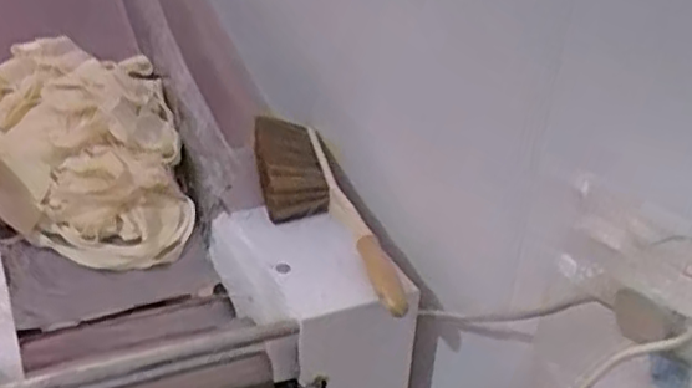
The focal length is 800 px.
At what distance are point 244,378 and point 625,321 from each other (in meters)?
0.399

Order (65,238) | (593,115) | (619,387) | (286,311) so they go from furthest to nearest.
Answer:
(65,238)
(286,311)
(593,115)
(619,387)

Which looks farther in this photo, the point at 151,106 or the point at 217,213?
the point at 151,106

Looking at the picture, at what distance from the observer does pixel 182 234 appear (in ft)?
3.049

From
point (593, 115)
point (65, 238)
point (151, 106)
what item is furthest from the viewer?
point (151, 106)

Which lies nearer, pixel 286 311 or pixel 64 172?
pixel 286 311

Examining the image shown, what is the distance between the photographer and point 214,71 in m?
1.326

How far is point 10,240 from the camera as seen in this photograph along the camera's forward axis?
0.878 metres

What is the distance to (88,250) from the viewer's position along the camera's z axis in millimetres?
887

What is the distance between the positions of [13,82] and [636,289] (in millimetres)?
784

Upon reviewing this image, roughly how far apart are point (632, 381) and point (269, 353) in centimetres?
35.4

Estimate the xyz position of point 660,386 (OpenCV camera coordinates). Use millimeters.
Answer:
(202, 124, 518)

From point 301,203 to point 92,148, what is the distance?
24.8cm

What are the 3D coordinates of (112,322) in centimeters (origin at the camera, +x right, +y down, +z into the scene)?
(-24.8, 13.7, 84.2)

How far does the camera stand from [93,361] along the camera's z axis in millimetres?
671

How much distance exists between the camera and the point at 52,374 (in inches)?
26.02

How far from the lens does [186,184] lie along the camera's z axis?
974 millimetres

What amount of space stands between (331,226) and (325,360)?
6.03 inches

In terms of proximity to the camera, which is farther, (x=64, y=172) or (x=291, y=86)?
(x=291, y=86)

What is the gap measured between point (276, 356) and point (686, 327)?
40.8cm

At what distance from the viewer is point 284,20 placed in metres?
1.025

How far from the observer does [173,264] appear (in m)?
0.912

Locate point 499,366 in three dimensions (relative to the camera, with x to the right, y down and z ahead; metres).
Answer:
(0.146, 0.164, 0.763)
